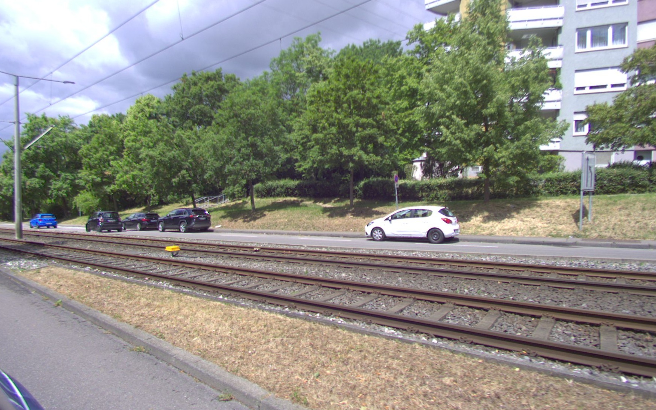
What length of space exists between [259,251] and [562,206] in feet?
44.8

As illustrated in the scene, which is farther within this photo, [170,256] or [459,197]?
[459,197]

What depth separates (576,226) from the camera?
15.6 metres

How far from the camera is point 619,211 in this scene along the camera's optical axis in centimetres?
1570

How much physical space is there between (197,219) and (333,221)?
30.0ft

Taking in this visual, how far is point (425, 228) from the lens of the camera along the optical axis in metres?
15.1

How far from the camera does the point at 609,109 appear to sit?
1993 cm

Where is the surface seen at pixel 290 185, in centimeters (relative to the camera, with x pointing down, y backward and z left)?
(-181, -3487, 356)

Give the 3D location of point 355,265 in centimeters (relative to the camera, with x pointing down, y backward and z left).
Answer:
(147, -936, -69)

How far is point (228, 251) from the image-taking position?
46.6ft

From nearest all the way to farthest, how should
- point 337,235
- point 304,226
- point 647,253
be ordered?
point 647,253 < point 337,235 < point 304,226

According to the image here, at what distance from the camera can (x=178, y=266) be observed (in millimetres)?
10250

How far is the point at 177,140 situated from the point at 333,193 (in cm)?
1388

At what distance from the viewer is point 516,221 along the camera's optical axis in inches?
680

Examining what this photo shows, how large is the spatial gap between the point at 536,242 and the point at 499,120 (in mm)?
6580

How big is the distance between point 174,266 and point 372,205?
15.7 metres

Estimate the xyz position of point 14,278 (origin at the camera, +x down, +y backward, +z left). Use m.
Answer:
(1.62, -8.17, 7.07)

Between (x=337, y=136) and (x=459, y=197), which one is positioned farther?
(x=459, y=197)

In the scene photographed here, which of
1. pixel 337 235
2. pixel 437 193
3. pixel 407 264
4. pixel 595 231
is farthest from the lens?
pixel 437 193

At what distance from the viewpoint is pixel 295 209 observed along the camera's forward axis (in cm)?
2749

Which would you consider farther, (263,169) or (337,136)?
(263,169)

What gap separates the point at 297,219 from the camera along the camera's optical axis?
25.0 m

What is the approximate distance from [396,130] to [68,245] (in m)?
21.2
